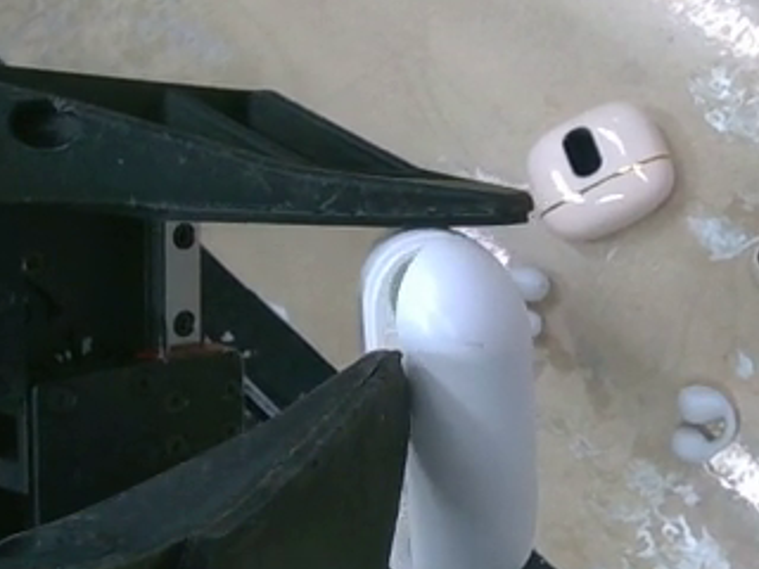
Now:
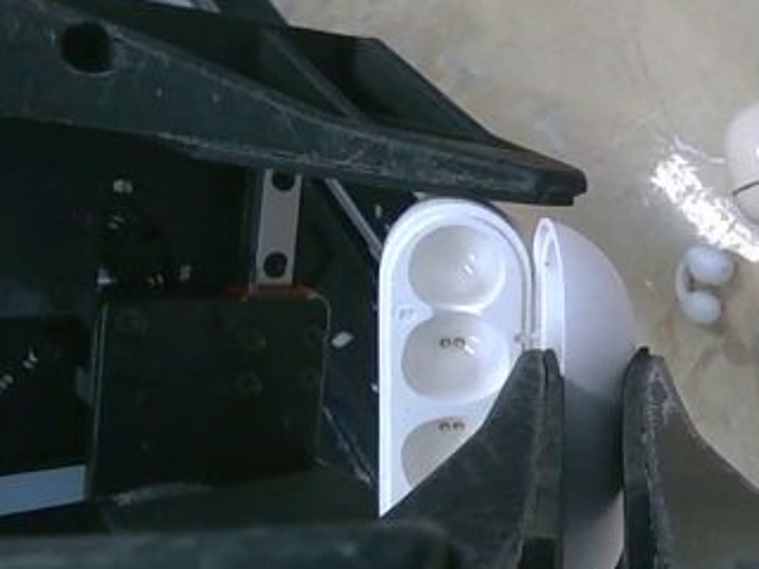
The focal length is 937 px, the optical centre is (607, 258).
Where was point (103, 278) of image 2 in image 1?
moved
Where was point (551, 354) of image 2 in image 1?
moved
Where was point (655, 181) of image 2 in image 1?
hidden
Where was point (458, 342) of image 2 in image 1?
moved
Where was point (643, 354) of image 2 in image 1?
on the gripper
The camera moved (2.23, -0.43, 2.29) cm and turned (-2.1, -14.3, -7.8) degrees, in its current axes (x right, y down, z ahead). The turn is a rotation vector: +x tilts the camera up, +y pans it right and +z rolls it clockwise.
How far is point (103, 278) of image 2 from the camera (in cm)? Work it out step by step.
Same point in image 1: it moved, so can't triangulate
Depth: about 18.0 cm
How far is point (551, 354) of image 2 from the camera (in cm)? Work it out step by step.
Same point in image 1: it moved, so can't triangulate
Depth: about 13.7 cm
